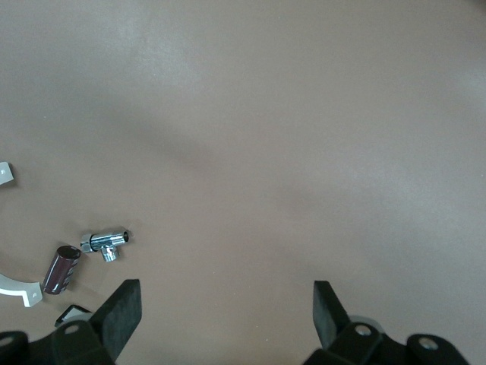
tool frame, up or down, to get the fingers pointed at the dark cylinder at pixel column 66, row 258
down

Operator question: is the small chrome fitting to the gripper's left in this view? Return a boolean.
true

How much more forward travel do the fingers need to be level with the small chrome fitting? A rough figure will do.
22 centimeters

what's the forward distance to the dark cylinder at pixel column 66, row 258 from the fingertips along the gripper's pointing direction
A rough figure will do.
22 centimeters

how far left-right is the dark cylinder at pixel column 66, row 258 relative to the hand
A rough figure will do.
left 23 centimeters

